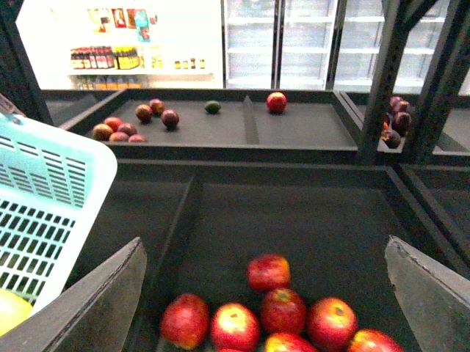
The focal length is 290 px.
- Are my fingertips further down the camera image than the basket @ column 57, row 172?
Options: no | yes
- yes
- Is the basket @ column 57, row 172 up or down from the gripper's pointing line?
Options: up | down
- down
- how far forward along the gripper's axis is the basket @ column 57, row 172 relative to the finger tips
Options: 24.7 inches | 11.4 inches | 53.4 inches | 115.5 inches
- 11.4 inches
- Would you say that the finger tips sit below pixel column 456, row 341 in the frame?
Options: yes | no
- no
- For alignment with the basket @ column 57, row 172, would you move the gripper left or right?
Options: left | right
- left
